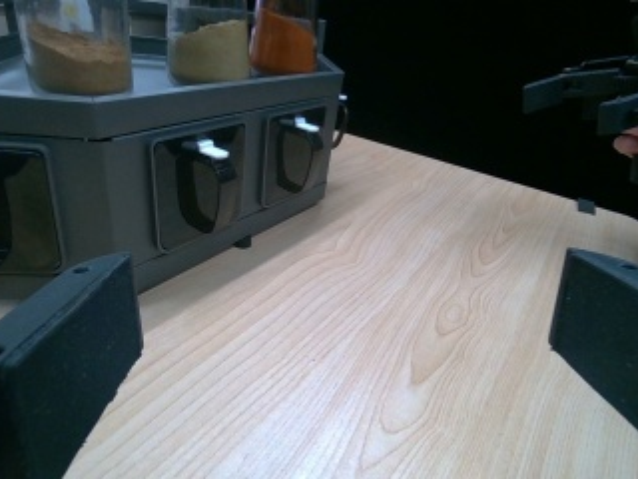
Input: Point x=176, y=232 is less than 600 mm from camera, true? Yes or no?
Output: Yes.
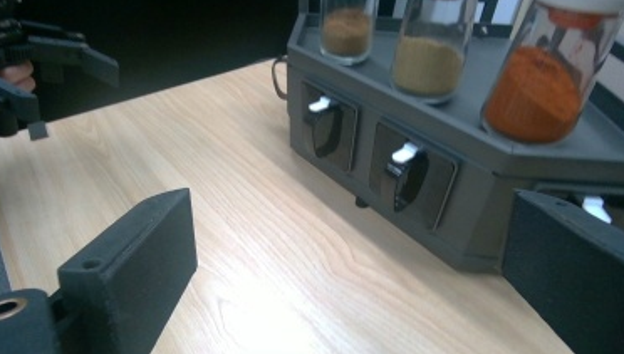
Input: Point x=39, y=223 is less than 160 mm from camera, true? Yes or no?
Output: No.
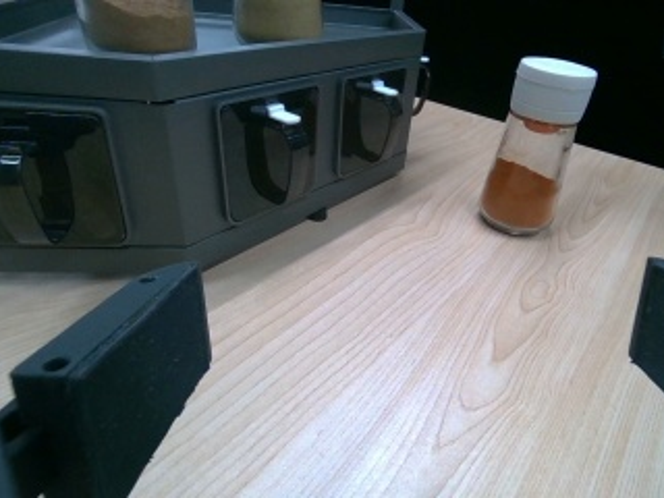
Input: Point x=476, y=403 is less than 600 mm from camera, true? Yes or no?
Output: Yes.
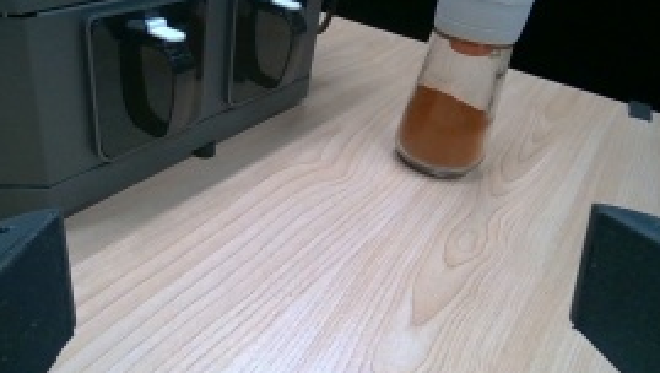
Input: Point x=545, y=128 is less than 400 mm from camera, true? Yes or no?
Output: No.
